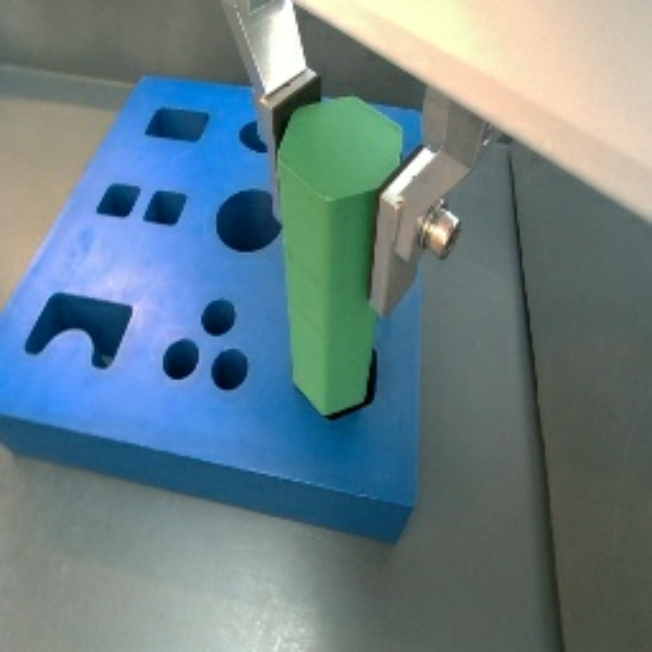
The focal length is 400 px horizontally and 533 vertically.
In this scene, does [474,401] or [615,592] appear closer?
[615,592]

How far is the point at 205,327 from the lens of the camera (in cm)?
22.0

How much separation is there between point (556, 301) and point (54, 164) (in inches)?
16.26

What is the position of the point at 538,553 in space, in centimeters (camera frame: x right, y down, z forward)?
(11.9, 9.3, 21.3)

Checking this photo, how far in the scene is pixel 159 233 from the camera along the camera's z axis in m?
0.244

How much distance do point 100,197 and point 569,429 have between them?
0.307 meters

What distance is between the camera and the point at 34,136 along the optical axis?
1.208ft

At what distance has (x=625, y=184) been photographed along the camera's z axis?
0.198ft

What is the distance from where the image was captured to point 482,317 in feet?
0.920

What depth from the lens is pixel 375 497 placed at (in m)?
0.175

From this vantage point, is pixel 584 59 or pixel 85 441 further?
pixel 85 441

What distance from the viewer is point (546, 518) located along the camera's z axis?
22.1 cm

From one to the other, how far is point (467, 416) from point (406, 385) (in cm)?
7.0

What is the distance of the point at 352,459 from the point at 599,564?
4.96 inches

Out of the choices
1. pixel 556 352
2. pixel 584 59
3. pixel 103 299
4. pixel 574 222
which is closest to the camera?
pixel 584 59

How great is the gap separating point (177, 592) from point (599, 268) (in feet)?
0.925

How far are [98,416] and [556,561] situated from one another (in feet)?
0.786

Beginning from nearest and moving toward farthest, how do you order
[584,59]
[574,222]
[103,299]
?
[584,59] < [103,299] < [574,222]

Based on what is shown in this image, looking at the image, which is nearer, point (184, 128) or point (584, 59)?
point (584, 59)

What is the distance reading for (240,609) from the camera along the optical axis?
197mm

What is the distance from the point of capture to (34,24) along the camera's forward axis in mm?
395

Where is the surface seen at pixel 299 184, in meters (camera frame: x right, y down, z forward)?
(-0.006, -0.031, 0.116)

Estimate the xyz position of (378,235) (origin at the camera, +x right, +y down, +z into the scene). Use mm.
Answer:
(17, -20, 116)
